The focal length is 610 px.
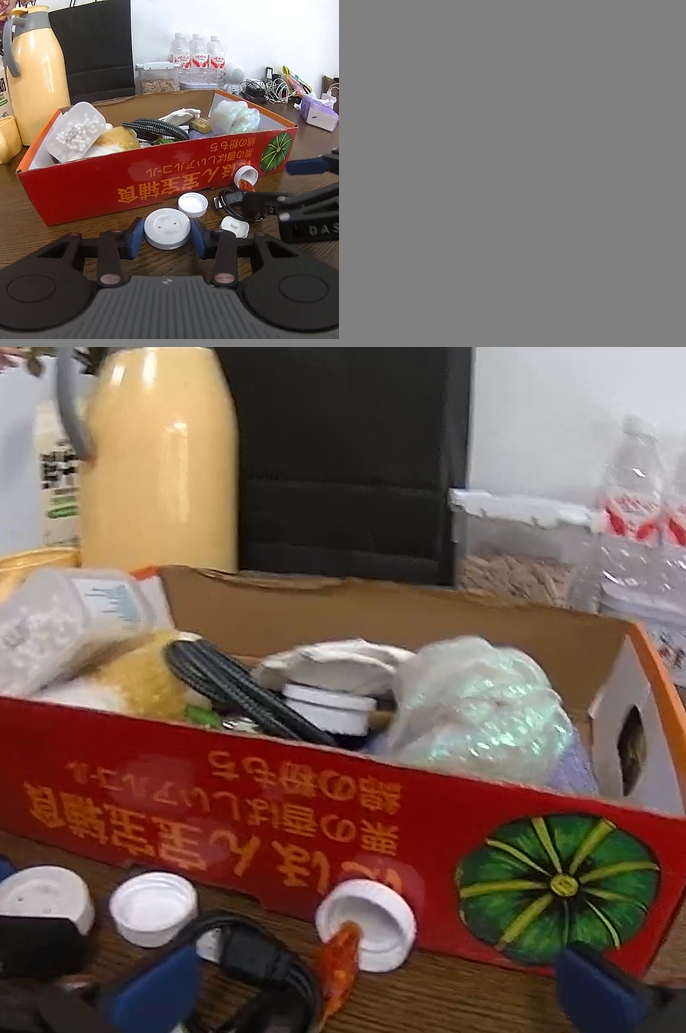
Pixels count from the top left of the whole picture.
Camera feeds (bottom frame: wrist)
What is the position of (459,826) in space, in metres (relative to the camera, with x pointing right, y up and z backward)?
(0.032, -0.037, -0.162)

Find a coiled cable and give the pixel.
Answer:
[256, 990]

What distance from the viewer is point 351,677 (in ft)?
0.875

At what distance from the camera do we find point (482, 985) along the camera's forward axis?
0.173 metres

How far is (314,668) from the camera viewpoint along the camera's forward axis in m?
0.263

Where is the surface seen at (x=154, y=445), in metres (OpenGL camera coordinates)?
(-0.147, 0.196, -0.439)

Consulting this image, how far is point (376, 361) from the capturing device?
486 mm

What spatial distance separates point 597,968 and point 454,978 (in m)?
0.077

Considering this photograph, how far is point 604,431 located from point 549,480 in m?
0.079

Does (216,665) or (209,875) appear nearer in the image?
(209,875)

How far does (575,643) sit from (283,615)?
0.188 metres

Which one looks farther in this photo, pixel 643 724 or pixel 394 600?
pixel 394 600

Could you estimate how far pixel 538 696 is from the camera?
0.187m

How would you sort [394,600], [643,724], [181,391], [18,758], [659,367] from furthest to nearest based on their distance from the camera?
[659,367], [181,391], [394,600], [643,724], [18,758]

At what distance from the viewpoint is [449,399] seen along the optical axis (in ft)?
1.576

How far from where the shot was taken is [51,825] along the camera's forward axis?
225 millimetres

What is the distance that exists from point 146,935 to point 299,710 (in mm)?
115

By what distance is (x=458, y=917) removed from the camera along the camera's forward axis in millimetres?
175
